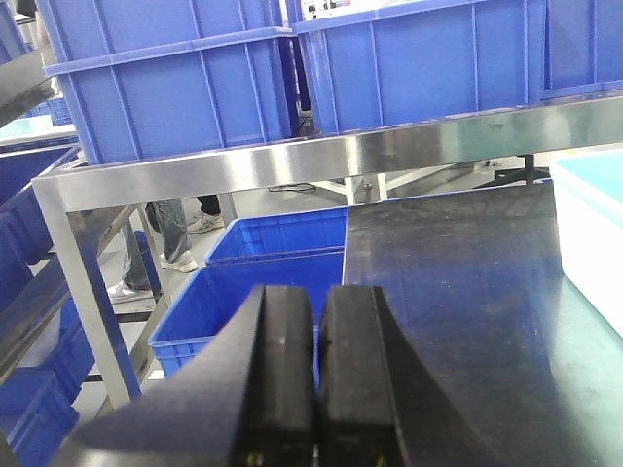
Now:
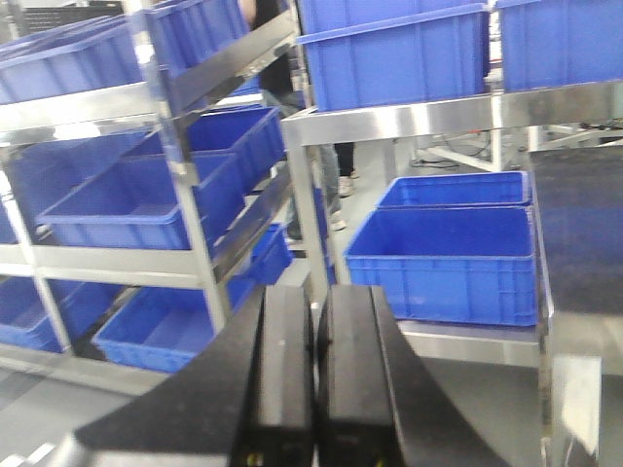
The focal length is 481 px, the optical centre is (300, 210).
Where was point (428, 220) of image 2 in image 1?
[266, 273]
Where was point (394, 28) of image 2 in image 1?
[172, 56]
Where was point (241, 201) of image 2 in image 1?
[23, 273]
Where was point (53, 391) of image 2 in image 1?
out of view
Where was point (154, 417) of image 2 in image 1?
on the gripper
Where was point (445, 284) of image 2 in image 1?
hidden
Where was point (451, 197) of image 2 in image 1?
[295, 238]
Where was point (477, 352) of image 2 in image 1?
hidden
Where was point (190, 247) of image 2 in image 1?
out of view
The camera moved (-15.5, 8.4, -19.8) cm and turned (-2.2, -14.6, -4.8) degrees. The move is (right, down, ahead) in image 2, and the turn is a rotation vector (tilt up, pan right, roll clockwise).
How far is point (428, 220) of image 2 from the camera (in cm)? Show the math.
In image 1: (266, 273)
Lens distortion: small
Corrected for the turn = (266, 273) rotated by (2.2, 14.6, 4.8) degrees = (385, 257)
Parallax in x = 385 - 428 = -43 px
Pixels from centre = 385 - 300 = 85 px
Depth = (focal length * move right - pixels from centre * move ahead) / parallax = (481 * (-15.5) - 85 * (-19.8)) / (-43) = (-7455.5 - (-1683)) / (-43) = -5772.5 / (-43) = 134.2 cm
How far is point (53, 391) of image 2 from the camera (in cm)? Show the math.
In image 1: out of view, so can't triangulate
Depth by eye: about 169.9 cm
